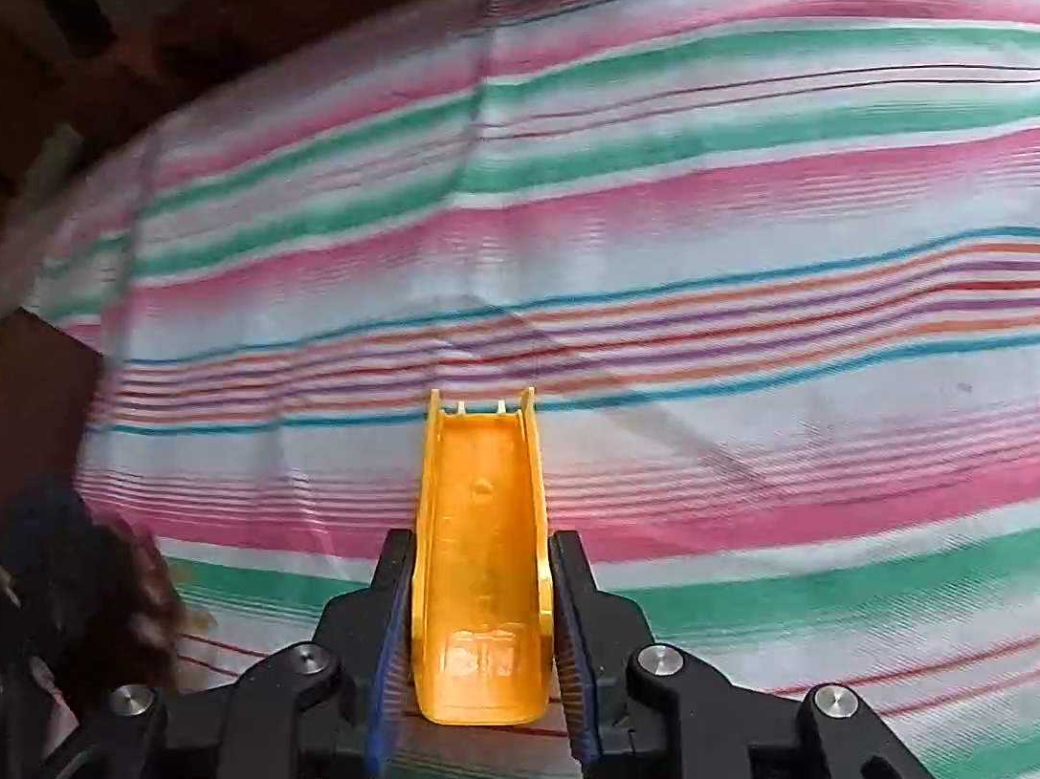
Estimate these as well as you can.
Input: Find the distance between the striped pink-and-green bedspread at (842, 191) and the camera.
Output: 0.136 m.
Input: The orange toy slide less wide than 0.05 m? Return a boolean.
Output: True
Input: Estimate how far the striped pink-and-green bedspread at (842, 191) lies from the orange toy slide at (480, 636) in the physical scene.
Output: 0.148 m.
